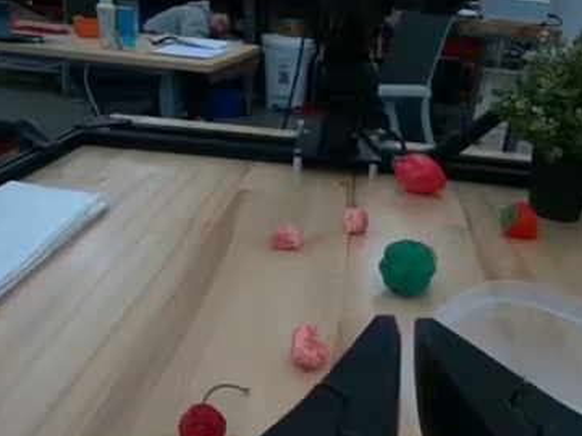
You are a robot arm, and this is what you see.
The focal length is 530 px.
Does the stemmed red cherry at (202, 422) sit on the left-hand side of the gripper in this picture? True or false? True.
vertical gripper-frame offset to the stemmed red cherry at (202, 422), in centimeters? You need 13 cm down.
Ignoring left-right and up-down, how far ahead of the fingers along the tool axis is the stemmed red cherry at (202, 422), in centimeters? 15 cm forward.
